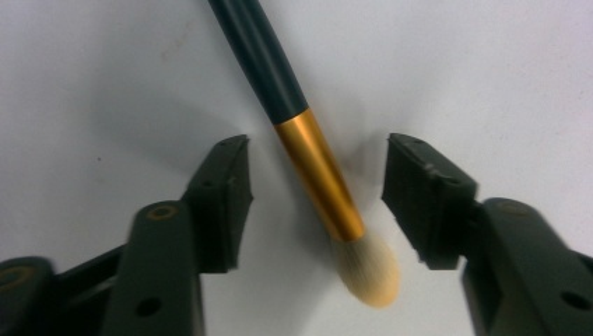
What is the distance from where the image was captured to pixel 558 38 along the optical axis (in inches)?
4.09

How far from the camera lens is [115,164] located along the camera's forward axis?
10.1cm

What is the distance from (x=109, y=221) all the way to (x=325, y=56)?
0.308 ft

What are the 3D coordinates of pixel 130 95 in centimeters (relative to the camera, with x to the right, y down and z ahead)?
(-5.1, -2.2, 9.4)

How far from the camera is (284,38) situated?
0.093m

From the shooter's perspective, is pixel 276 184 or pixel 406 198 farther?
pixel 276 184

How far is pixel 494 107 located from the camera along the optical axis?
11.0 centimetres

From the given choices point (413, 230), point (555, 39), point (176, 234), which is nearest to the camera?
point (176, 234)

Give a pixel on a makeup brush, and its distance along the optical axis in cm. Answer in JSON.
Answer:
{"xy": [308, 150], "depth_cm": 9.5}

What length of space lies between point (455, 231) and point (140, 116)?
0.096 m

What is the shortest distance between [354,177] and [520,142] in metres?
0.067

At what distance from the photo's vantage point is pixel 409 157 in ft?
0.269

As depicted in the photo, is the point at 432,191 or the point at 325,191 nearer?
the point at 432,191

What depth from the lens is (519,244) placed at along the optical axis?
0.184ft

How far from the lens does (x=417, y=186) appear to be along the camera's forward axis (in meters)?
0.078

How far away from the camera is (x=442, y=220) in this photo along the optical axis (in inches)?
2.74

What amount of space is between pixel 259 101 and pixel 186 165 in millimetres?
34

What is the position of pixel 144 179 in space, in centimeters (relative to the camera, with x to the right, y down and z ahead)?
(-5.2, 0.4, 10.4)
